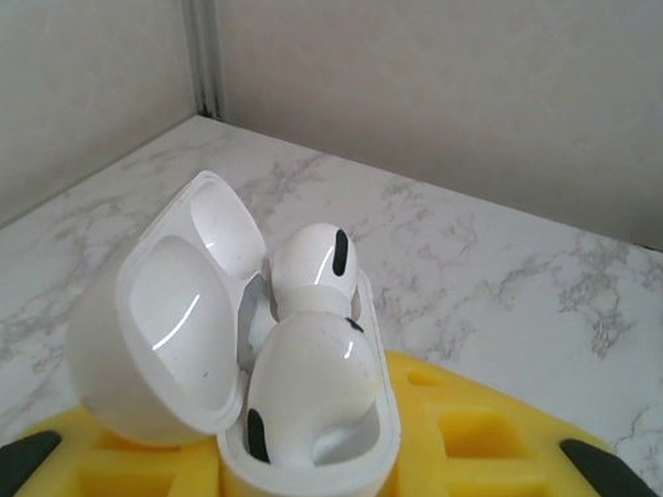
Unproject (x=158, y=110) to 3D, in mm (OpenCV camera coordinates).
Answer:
(-262, -209, 763)

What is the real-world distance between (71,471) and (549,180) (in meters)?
0.680

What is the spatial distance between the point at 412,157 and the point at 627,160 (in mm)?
261

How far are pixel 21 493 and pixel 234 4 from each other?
0.783 metres

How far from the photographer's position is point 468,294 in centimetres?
51.0

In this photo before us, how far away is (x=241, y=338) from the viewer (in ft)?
0.229

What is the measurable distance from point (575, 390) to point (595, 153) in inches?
12.19

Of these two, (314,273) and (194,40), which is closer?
(314,273)

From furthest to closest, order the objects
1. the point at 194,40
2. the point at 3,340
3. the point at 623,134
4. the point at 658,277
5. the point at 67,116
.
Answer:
the point at 194,40 → the point at 67,116 → the point at 623,134 → the point at 658,277 → the point at 3,340

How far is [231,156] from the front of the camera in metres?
0.699

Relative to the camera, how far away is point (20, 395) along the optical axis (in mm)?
404

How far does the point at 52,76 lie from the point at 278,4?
31.0cm

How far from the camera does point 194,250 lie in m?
0.073

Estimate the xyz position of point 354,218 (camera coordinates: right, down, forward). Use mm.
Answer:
(25, -35, 598)

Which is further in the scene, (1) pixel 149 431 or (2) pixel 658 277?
(2) pixel 658 277

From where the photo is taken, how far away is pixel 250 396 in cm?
6.3

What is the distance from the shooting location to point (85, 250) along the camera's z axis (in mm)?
539

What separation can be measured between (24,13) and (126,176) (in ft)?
0.703

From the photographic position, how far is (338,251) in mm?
85

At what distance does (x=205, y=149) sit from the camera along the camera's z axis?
713 mm

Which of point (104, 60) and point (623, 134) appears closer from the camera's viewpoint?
point (623, 134)

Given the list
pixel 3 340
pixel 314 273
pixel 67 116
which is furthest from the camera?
pixel 67 116

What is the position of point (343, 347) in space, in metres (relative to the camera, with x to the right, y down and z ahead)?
(0.001, 0.012, 0.062)
